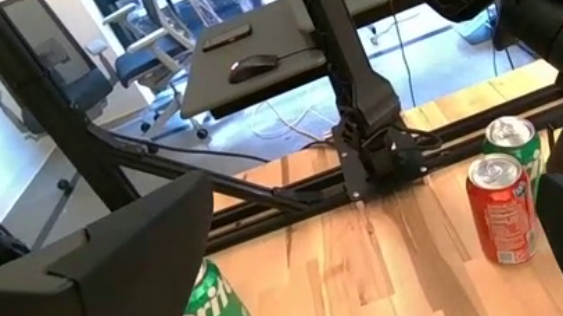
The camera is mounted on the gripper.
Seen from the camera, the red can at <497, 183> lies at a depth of 46 centimetres.
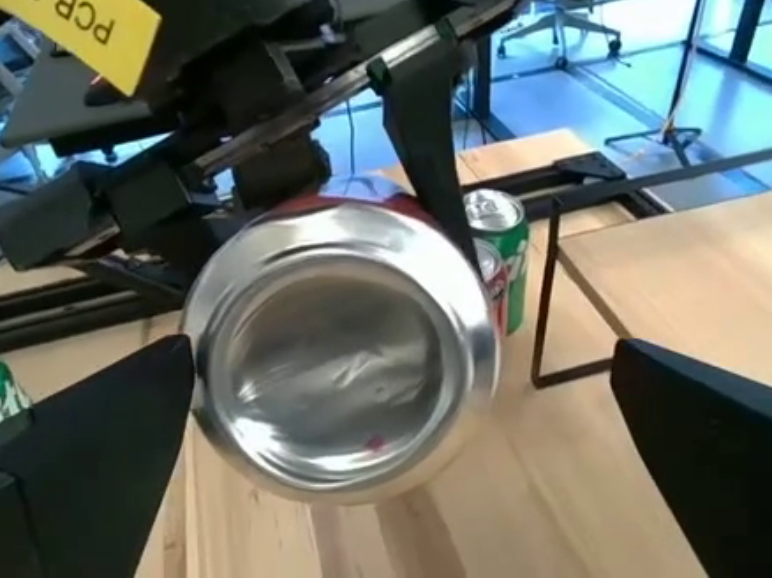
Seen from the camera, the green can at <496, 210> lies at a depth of 44 centimetres.
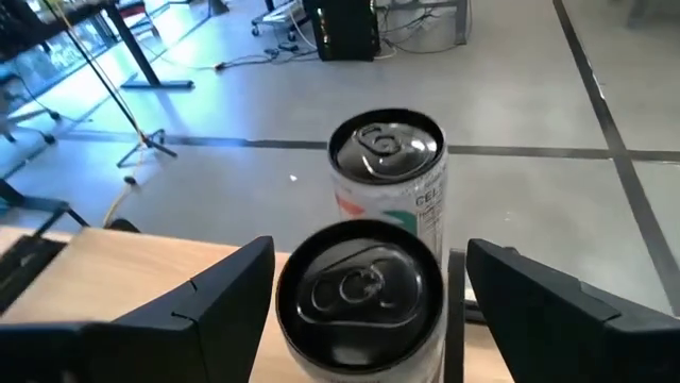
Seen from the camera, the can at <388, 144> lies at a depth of 16 centimetres.
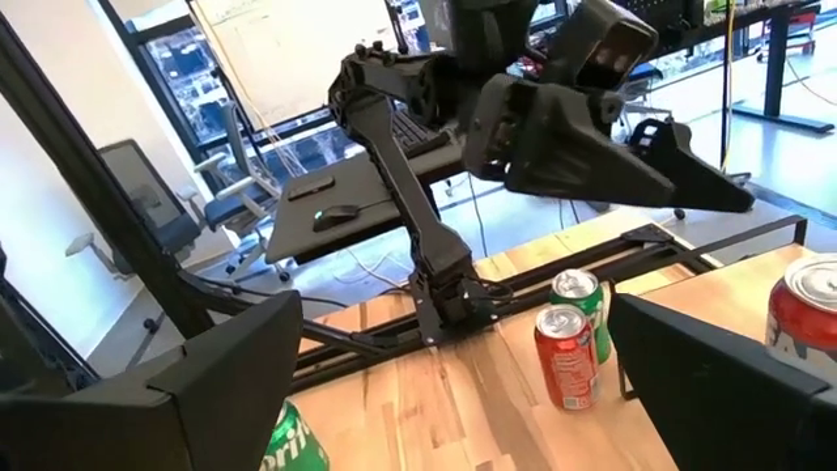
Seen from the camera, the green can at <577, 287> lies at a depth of 51 centimetres.
